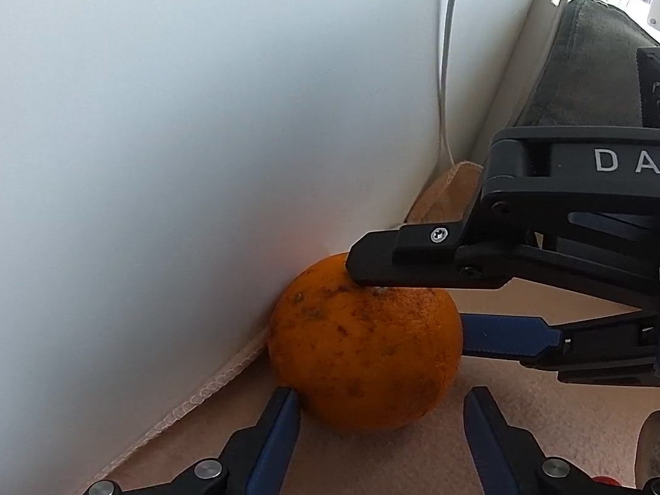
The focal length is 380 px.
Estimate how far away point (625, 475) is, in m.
0.151
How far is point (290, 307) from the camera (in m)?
0.131
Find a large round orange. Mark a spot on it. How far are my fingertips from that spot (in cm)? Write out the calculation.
Where the fingertips would meet: at (382, 396), depth ≈ 13.1 cm
Large round orange: at (370, 359), depth ≈ 11.7 cm
Forward = object depth - fingertip depth = 11.7 - 13.1 = -1.4 cm
Right of the fingertips ≈ -0.3 cm
Down from the fingertips ≈ -1.6 cm
Total distance = sqrt(forward^2 + right^2 + down^2) = sqrt((-1.4)^2 + (-0.3)^2 + (-1.6)^2) = 2.1 cm
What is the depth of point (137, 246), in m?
0.070
